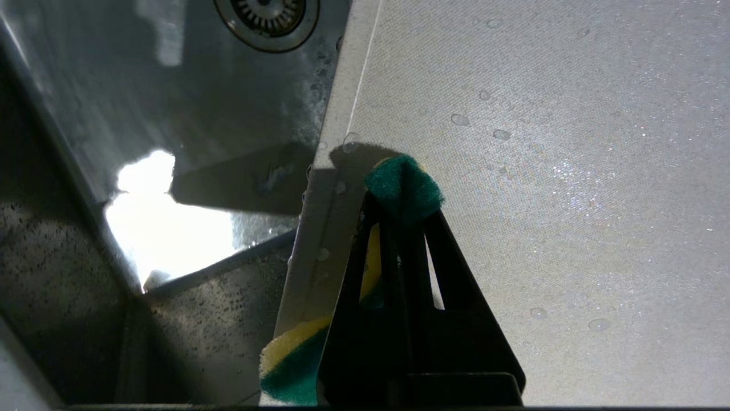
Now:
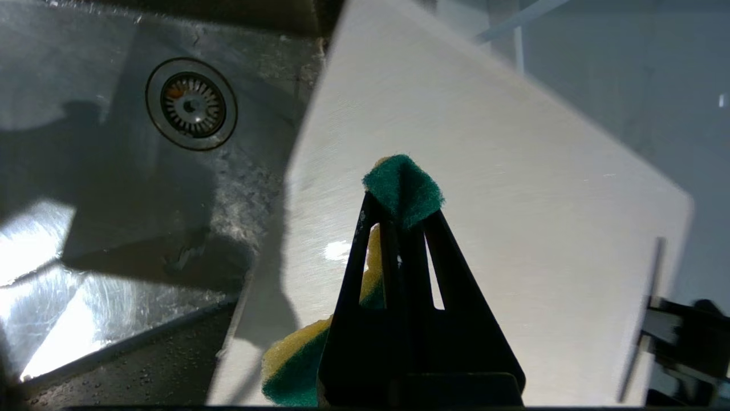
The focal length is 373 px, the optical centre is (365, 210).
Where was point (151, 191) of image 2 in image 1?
[232, 105]
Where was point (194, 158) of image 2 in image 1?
[273, 62]
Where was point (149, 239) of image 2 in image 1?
[236, 158]
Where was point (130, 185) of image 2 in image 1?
[210, 100]
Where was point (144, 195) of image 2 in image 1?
[225, 110]
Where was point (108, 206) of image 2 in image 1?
[191, 125]
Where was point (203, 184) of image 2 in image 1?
[286, 93]
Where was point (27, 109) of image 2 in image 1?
[94, 20]
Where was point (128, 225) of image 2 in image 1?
[214, 144]
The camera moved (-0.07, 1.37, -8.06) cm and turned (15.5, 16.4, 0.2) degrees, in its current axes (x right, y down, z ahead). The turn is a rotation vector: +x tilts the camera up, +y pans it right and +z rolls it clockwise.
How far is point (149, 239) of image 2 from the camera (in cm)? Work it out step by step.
Same point in image 1: (236, 158)
Lens distortion: small
With the camera's turn undone = (236, 158) rotated by (-15.5, -16.4, -0.2) degrees = (99, 261)
Parallax in x = 99 − 149 = -50 px
Pixels from centre = 99 − 365 = -266 px
Depth = (focal length × move right − pixels from centre × move ahead) ÷ parallax = (373 × (-0.07) − (-266) × (-8.06)) ÷ (-50) = (-26.11 − 2143.96) ÷ (-50) = -2170.07 ÷ (-50) = 43.4 cm
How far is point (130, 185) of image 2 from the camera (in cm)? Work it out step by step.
Same point in image 1: (210, 100)
Lens distortion: small
With the camera's turn undone = (210, 100) rotated by (-15.5, -16.4, -0.2) degrees = (74, 195)
Parallax in x = 74 − 130 = -56 px
Pixels from centre = 74 − 365 = -291 px
Depth = (focal length × move right − pixels from centre × move ahead) ÷ parallax = (373 × (-0.07) − (-291) × (-8.06)) ÷ (-56) = (-26.11 − 2345.46) ÷ (-56) = -2371.57 ÷ (-56) = 42.3 cm
